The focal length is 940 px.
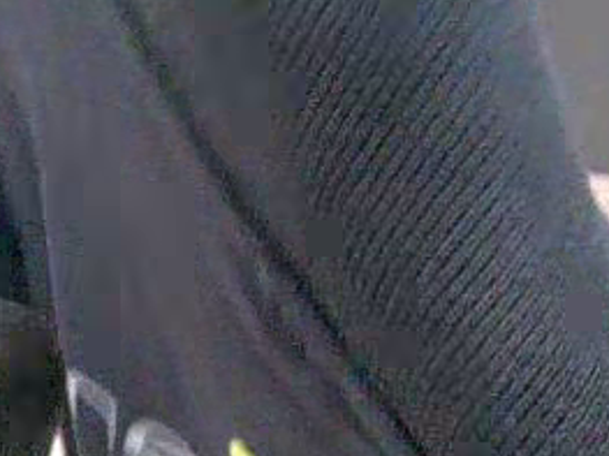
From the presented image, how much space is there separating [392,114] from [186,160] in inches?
0.88

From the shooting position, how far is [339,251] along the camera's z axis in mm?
76

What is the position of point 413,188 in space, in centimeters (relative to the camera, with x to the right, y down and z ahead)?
(0.8, -0.3, 7.2)

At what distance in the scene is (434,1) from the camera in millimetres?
67

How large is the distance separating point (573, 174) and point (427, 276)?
0.52 inches

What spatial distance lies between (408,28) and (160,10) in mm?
23

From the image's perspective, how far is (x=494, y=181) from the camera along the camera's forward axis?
2.80 inches

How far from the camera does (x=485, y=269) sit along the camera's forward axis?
2.87 inches

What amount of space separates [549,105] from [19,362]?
5.0cm

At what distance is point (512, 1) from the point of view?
0.07 metres

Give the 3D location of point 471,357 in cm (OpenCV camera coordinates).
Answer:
(1.3, 1.0, 7.5)

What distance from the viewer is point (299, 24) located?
0.07 meters

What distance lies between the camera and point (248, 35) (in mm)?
72

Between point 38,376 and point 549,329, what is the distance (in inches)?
1.83

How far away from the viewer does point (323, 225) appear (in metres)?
0.07

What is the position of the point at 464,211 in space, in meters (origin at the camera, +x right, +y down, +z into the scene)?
(0.012, -0.001, 0.072)

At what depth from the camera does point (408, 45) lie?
6.8 cm
